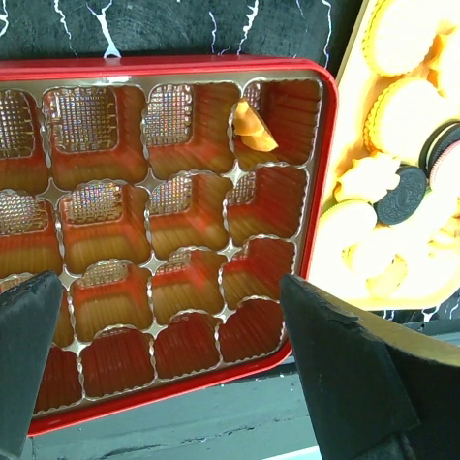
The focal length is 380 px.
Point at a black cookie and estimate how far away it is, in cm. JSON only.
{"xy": [402, 200], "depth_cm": 27.8}
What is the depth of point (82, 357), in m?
0.235
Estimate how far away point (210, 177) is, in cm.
20.6
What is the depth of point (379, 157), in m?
0.243
